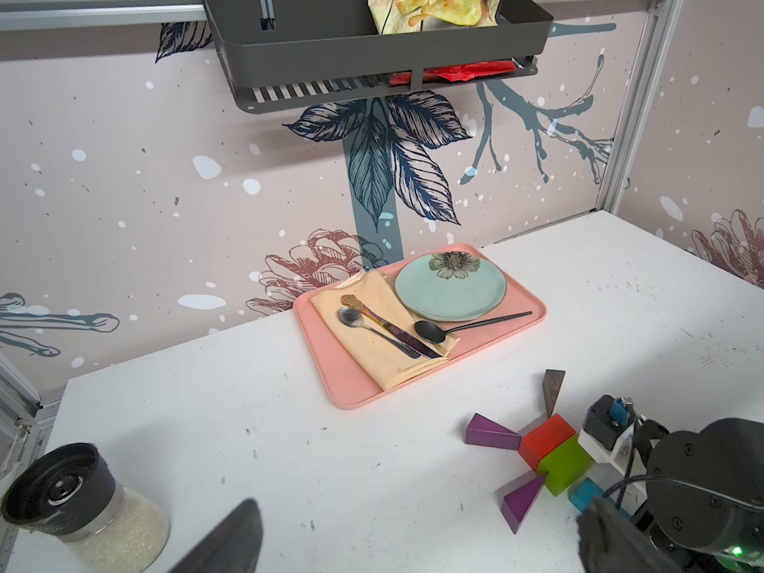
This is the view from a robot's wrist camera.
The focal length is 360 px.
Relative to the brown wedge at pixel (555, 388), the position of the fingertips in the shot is lower.
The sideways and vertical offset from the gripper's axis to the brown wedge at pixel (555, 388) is 18 cm right and 21 cm down.
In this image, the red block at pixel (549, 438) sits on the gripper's right.
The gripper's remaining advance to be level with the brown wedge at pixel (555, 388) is 31 cm.
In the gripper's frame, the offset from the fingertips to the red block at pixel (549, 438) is 15 cm right, 22 cm down and 24 cm forward.
